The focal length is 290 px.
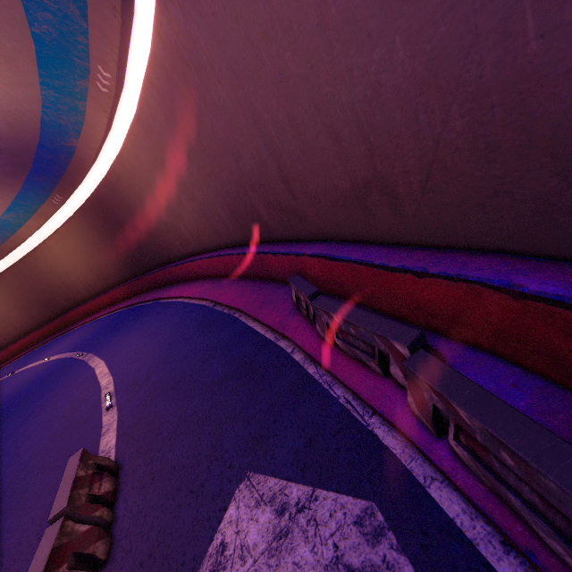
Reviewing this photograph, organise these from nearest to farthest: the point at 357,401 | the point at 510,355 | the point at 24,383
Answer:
the point at 510,355 → the point at 357,401 → the point at 24,383

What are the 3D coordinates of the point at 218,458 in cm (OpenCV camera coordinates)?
(-118, 303, 502)

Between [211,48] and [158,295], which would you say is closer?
[211,48]

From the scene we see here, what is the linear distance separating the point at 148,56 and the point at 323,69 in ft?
22.9

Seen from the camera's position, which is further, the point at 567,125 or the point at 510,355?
the point at 510,355

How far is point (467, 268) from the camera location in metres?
3.63

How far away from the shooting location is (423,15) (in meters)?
2.72

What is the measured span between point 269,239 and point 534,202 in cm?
778

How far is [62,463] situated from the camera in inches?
299

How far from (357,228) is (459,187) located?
2.42 metres

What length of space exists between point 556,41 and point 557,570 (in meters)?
3.98

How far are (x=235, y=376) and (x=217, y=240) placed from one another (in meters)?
8.35

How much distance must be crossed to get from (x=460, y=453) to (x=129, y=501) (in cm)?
567

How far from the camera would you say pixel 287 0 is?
3842 millimetres

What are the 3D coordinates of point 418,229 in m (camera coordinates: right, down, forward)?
(2.06, -0.88, 4.43)

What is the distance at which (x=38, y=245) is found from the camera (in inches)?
1003

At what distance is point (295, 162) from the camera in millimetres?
6164

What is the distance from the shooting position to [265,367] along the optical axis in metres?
6.54

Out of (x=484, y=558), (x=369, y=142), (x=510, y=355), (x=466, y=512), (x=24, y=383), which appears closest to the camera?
(x=484, y=558)

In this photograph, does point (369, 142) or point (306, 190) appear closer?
point (369, 142)

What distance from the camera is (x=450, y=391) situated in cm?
285

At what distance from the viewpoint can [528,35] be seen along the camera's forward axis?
2.20 meters

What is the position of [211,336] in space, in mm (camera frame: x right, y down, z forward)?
(-2493, 1687, 9555)
